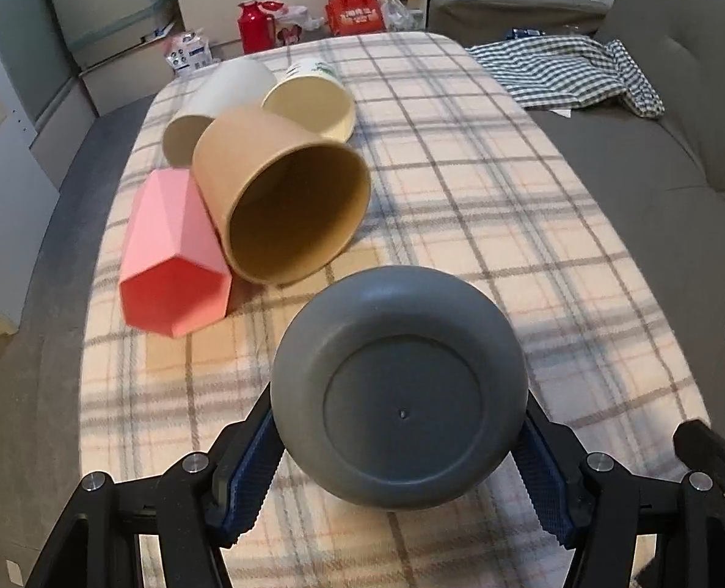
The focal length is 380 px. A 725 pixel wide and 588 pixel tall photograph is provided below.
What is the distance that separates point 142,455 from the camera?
0.569 feet

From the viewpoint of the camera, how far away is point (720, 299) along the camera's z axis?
41.1cm

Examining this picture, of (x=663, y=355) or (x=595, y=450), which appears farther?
(x=663, y=355)

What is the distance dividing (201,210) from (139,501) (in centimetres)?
17.6

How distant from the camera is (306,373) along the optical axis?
8.3 centimetres

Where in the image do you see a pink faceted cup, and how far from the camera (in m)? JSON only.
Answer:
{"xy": [175, 265], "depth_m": 0.170}

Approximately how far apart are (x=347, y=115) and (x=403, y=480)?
25.3cm

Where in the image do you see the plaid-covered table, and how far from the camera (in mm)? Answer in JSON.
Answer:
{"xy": [471, 216], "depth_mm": 246}

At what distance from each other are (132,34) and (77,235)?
3.245ft

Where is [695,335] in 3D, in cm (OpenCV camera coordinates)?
(48.8, 6.3, 39.0)

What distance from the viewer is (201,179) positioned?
0.201 meters

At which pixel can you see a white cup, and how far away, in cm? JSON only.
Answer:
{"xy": [215, 107], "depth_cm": 22.5}

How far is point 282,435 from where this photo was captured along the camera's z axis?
0.087 meters

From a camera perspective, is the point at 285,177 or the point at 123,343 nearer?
the point at 123,343

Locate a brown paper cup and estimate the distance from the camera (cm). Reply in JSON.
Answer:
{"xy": [288, 198], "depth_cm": 25.4}

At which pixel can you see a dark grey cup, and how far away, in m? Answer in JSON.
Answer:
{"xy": [401, 387], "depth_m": 0.082}

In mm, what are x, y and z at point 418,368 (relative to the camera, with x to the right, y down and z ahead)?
(12, 17, 82)

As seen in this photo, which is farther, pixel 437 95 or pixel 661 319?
pixel 437 95

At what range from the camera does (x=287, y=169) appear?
0.845 feet

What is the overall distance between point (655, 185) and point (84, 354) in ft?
2.831

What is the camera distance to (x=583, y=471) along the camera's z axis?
2.60 inches

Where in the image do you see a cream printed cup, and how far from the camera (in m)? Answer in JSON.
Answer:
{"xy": [313, 103], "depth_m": 0.248}

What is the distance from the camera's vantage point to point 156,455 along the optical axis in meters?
0.174
